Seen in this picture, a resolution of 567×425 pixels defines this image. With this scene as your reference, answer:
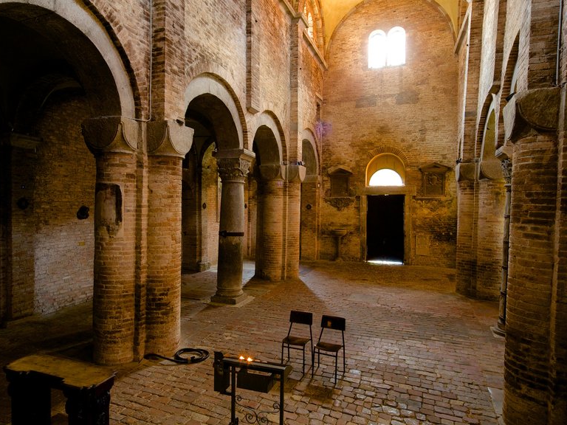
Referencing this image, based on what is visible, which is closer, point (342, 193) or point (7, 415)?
point (7, 415)

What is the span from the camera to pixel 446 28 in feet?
49.0

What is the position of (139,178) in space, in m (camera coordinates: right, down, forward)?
(-2.13, -0.50, 5.63)

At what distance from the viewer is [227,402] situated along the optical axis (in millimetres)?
4698

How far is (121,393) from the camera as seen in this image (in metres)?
4.78

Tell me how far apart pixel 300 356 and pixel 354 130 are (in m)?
11.7

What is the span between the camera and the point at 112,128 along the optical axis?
5249 mm

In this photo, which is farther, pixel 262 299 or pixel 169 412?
pixel 262 299

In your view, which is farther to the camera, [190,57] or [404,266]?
[404,266]

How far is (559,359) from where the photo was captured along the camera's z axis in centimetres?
394

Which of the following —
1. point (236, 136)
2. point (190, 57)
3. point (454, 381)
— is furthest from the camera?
point (236, 136)

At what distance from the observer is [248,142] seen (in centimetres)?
916

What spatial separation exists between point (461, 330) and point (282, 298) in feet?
13.3

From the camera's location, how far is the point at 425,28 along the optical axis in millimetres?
15178

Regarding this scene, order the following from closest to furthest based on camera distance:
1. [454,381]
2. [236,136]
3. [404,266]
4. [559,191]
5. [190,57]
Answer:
1. [559,191]
2. [454,381]
3. [190,57]
4. [236,136]
5. [404,266]

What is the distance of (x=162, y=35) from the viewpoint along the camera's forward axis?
573 cm

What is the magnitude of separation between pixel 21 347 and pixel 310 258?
38.4ft

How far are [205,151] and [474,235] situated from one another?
345 inches

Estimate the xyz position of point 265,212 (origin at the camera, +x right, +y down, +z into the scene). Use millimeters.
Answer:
(-568, 10, 11760)

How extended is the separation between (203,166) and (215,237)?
9.18 ft

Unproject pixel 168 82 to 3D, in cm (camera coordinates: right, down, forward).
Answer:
(-175, -198, 579)

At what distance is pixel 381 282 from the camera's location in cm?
1214

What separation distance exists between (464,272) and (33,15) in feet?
35.1
